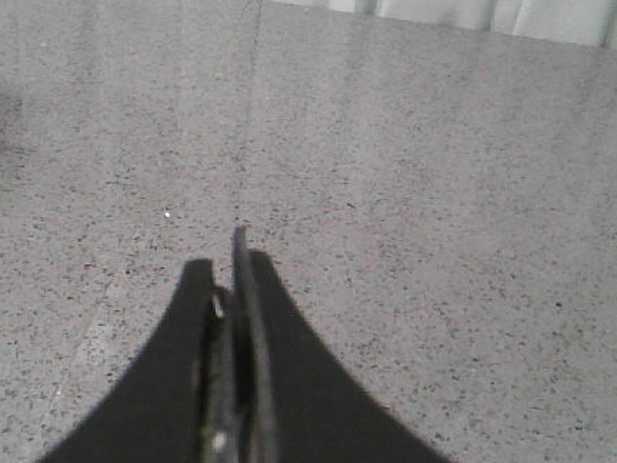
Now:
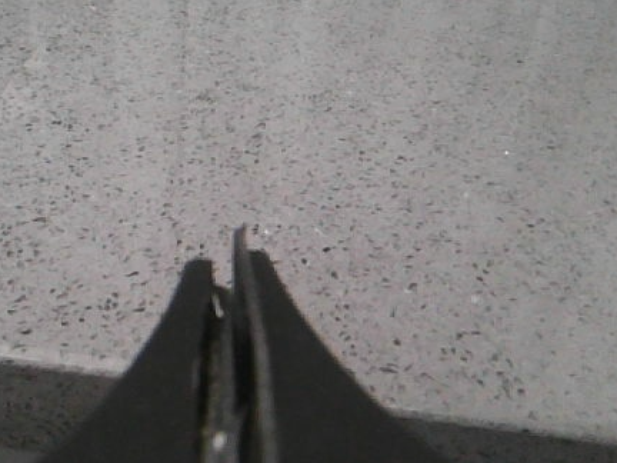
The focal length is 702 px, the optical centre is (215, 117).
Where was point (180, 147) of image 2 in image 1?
hidden
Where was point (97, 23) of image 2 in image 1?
[172, 235]
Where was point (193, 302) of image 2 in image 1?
on the gripper
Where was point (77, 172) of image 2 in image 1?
hidden
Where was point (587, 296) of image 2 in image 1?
out of view
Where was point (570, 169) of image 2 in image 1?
[595, 455]
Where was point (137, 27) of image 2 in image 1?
[207, 241]
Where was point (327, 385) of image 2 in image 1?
on the gripper
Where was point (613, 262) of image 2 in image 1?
out of view
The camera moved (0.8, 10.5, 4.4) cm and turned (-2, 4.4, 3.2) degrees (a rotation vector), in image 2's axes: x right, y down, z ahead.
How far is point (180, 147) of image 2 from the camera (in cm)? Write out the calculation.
In image 1: hidden, so can't triangulate
Depth ≈ 27.2 cm
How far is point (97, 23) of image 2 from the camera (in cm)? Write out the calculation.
In image 1: (172, 235)
Lens distortion: small
With the camera's turn undone = (172, 235) rotated by (2, -4.4, -3.2) degrees = (124, 214)
Parallax in y = 214 - 23 = 191 px
Pixels from centre = 214 - 117 = 97 px
Depth = (focal length × move down - pixels from centre × move ahead) / parallax = (702 × 10.5 - 97 × 4.4) / 191 = (7371 - 426.8) / 191 = 6944.2 / 191 = 36.4 cm
